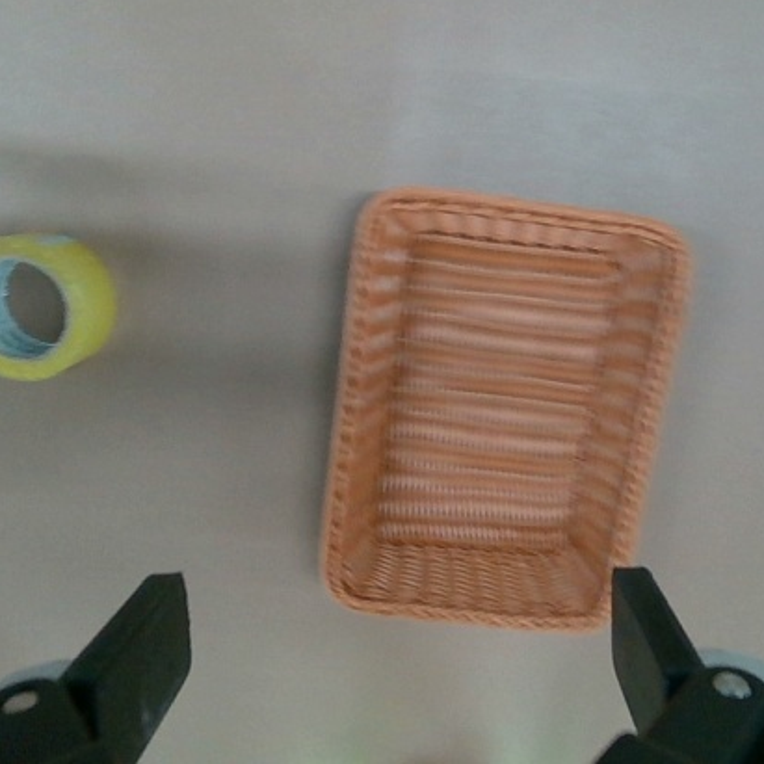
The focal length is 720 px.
> What's the camera's distance to the basket in mm? Roughly is fine. Digits only.
592
> Determine whether the basket is narrower than 200 mm. Yes or no?
No
